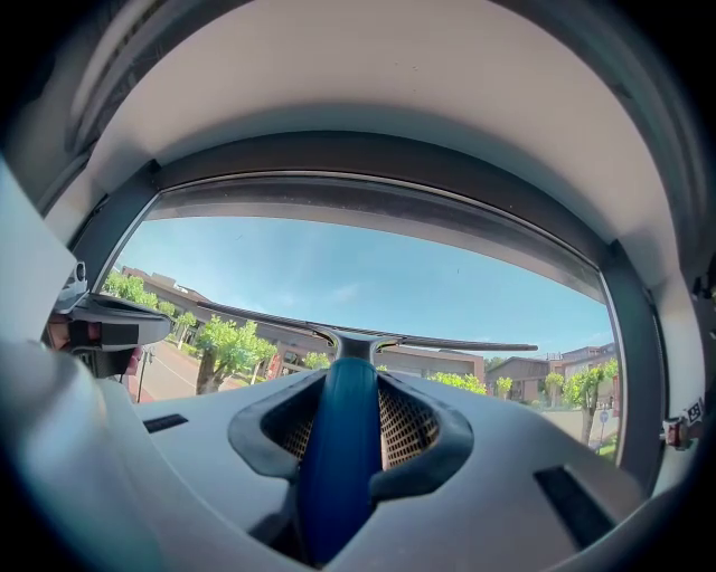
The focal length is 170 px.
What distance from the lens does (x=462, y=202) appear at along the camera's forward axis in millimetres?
301

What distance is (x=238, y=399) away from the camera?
0.180 feet

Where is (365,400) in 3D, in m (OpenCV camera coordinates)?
(0.004, 0.055, 0.075)

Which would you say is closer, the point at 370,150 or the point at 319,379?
the point at 319,379

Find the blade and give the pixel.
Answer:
(448,343)

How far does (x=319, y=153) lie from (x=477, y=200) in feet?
1.142

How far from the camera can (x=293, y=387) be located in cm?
7.2

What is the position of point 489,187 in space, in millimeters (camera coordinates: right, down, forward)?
(283, -221, 269)

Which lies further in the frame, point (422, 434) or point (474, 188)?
point (474, 188)

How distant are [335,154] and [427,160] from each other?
0.189 meters

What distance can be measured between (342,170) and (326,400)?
37.7cm

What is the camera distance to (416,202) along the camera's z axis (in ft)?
1.099

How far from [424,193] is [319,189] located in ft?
0.772

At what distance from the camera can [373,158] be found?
0.284 m

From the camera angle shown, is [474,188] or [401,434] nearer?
[401,434]

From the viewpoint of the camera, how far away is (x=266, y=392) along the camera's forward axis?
65 millimetres

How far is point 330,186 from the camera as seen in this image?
0.335 m

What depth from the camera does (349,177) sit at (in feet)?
1.013
